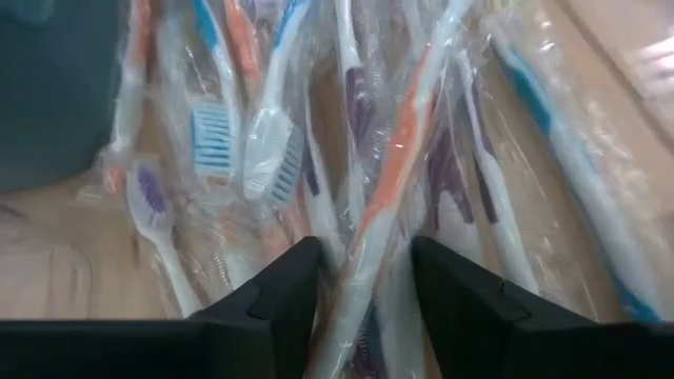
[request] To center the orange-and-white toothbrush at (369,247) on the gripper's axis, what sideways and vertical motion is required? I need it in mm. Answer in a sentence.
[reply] Translate 1 mm to the left and 4 mm up.
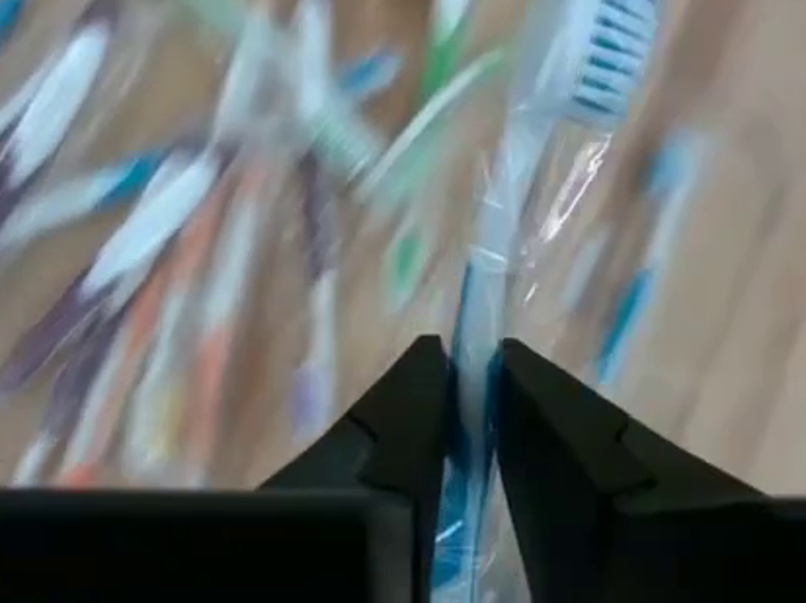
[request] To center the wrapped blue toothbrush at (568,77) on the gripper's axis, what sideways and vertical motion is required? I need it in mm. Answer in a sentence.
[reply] Translate 15 mm to the right and 47 mm up.
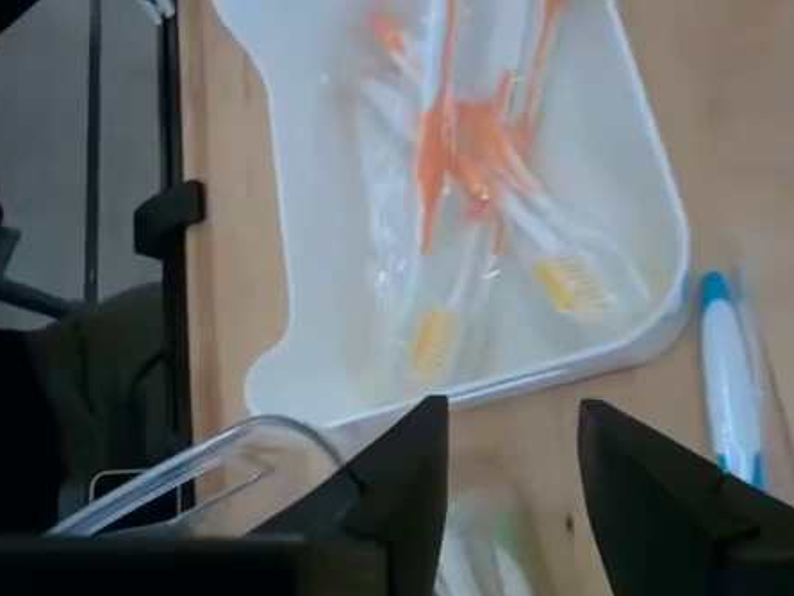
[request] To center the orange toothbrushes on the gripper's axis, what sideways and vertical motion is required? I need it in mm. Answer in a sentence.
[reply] Translate 8 mm to the left and 37 mm up.
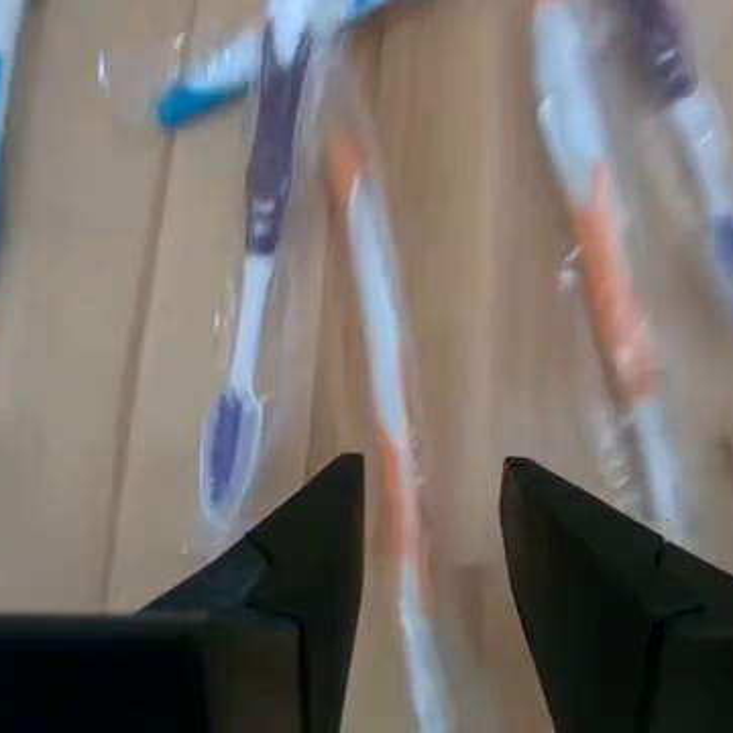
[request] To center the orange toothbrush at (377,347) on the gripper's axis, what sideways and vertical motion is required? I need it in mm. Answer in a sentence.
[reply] Translate 10 mm to the left and 3 mm up.
